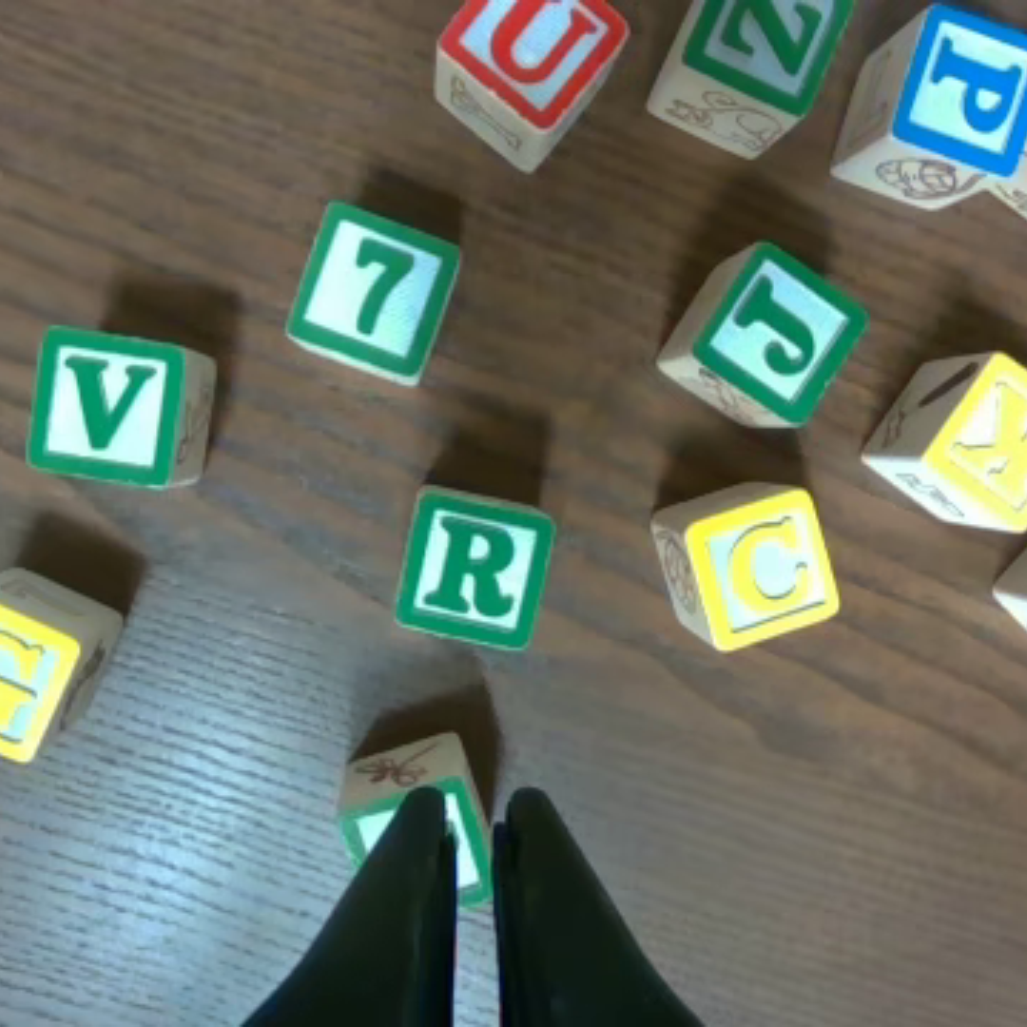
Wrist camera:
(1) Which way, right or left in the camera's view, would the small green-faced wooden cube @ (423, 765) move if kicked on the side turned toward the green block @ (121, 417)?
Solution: right
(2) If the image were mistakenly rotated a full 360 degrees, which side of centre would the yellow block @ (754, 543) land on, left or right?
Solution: right
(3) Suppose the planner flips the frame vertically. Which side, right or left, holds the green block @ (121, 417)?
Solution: left
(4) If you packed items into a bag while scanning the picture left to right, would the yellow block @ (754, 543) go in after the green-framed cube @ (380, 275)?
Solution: yes
